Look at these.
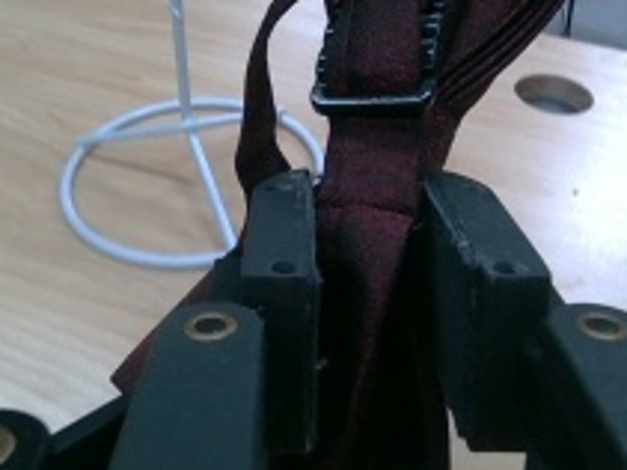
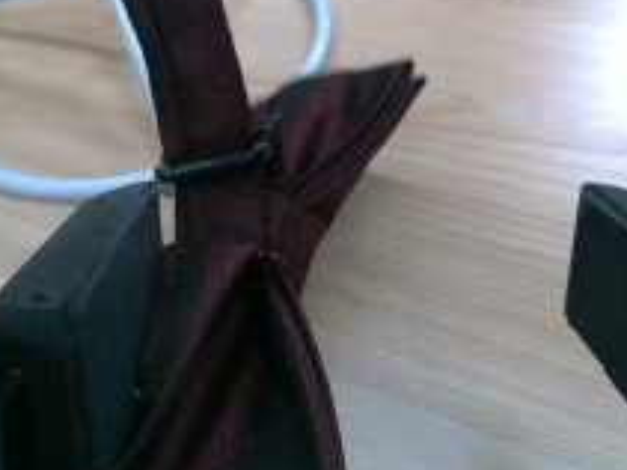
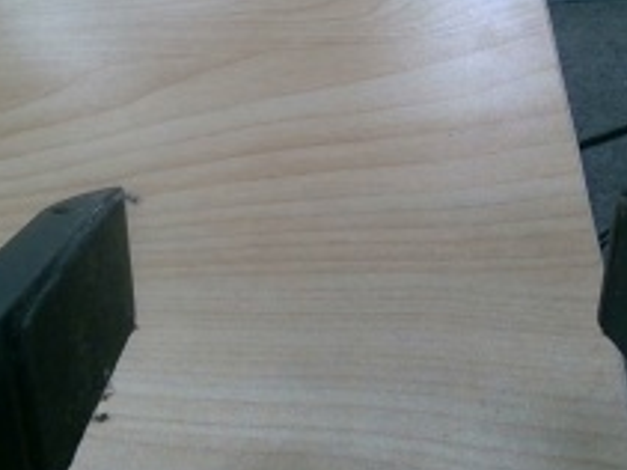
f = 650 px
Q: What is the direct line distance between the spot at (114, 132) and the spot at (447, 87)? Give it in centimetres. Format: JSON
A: {"estimate_cm": 10.0}
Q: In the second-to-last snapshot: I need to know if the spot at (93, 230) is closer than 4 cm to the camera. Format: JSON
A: {"estimate": false}
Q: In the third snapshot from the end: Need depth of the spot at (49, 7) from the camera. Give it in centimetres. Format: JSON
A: {"estimate_cm": 48.3}
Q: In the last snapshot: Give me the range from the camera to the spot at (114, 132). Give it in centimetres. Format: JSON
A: {"estimate_cm": 19.4}
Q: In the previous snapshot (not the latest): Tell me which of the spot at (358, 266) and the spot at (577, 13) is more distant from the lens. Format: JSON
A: {"estimate": "spot at (577, 13)"}
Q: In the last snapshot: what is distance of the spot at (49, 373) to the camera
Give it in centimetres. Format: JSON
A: {"estimate_cm": 7.3}
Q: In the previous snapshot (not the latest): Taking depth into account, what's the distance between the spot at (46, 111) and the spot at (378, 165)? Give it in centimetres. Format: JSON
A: {"estimate_cm": 10.6}
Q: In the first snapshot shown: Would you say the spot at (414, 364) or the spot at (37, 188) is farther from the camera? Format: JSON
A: {"estimate": "spot at (37, 188)"}
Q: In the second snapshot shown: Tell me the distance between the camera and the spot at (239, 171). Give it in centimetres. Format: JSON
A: {"estimate_cm": 12.6}
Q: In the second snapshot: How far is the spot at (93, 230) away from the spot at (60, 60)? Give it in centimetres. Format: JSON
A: {"estimate_cm": 15.2}
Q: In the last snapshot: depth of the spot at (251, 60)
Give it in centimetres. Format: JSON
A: {"estimate_cm": 20.4}
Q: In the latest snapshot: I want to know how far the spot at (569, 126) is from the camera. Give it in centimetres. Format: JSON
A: {"estimate_cm": 16.4}
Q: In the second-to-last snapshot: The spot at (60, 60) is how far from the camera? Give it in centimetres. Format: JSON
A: {"estimate_cm": 21.3}
